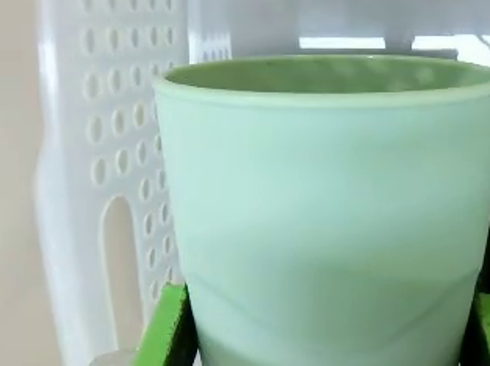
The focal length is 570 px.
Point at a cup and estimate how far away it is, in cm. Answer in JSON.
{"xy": [334, 175], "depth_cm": 9.2}
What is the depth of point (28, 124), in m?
0.22
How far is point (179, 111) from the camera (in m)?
0.10
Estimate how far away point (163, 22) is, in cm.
18.3
